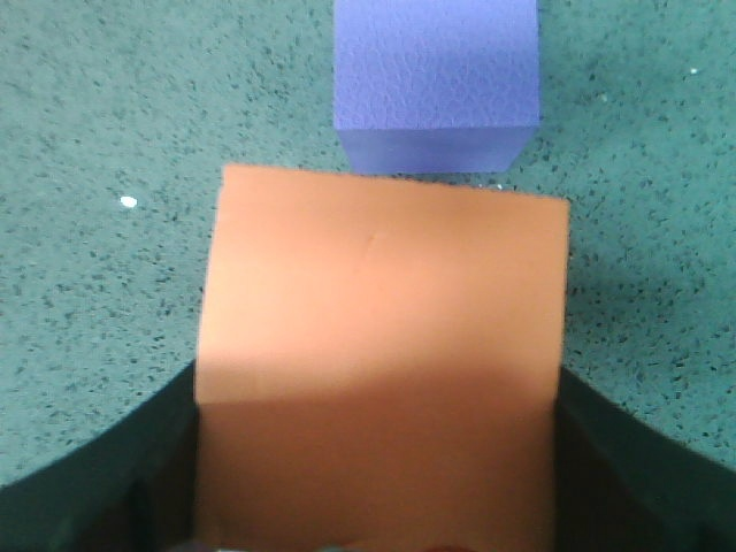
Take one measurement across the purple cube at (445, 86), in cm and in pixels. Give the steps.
Actual size: about 5.9 cm
Edges: (335, 86), (538, 86)
Size in the image = 538 - 335 = 203 px
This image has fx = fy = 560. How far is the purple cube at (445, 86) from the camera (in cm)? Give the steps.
Depth = focal length * actual size / size in the image = 560 * 5.9 / 203 = 16.3 cm
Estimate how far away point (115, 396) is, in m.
0.226
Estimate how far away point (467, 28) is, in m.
0.168
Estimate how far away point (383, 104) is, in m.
0.167
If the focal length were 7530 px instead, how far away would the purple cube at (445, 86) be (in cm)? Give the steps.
Depth = focal length * actual size / size in the image = 7530 * 5.9 / 203 = 218.9 cm
